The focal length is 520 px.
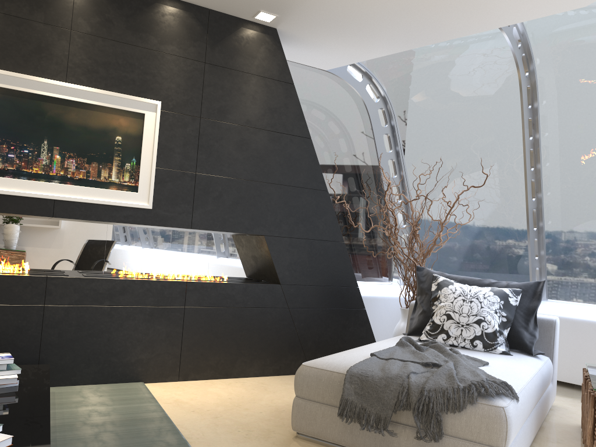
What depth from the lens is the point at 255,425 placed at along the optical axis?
3072mm

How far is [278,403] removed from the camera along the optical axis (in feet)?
11.6

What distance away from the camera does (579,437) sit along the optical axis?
329 centimetres

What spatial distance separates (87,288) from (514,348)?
9.96ft

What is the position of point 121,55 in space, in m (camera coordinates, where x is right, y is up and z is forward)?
(-1.28, 1.22, 3.74)

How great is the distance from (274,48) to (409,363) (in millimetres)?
2810

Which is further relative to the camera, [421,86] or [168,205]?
[421,86]

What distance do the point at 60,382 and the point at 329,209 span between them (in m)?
2.48

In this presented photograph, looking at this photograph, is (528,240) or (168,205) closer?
(168,205)

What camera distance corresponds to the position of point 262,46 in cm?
427

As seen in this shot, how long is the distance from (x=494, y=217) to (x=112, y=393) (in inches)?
160

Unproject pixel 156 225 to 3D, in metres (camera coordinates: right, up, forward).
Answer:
(-1.06, -0.02, 3.84)

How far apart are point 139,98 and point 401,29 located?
2.15m

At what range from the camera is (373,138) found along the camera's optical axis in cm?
594

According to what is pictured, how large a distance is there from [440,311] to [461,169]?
7.65 ft

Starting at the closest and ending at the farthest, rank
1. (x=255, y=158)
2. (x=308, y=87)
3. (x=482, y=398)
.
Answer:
(x=482, y=398)
(x=255, y=158)
(x=308, y=87)

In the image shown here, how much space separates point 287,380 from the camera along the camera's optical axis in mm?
4169

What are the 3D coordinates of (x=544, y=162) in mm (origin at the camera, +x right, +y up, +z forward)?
(2397, 597, 5019)

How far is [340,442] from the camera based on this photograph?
2758mm

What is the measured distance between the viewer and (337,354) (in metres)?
3.17

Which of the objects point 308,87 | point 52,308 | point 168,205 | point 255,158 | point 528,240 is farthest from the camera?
point 308,87

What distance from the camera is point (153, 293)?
383 centimetres
